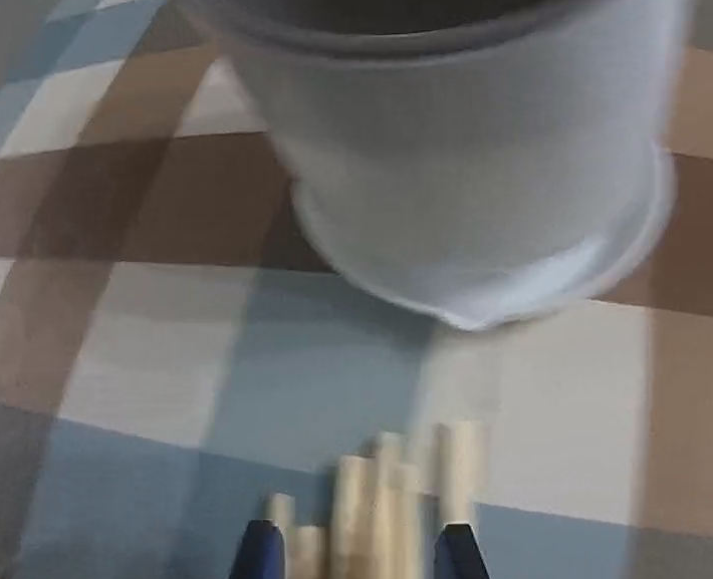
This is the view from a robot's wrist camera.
### Now find how far point (652, 386) is from point (405, 37). Use cm.
11.8

### Now find how far point (618, 120) is from point (291, 422). Use cm.
12.1

### Now find how far point (409, 301) is from point (232, 448). Use cm.
6.8

